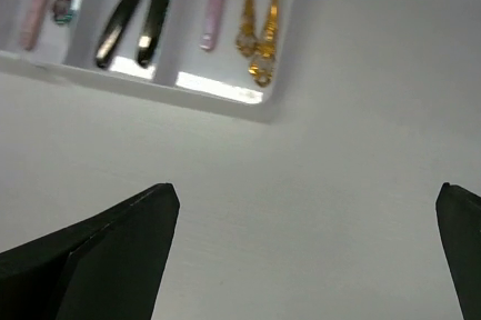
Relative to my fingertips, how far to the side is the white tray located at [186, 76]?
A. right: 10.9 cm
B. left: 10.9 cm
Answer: B
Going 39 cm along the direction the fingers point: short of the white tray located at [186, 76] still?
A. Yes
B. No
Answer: B
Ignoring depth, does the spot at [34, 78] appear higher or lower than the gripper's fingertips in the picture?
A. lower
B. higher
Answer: B
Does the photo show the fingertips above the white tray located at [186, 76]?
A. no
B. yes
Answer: A
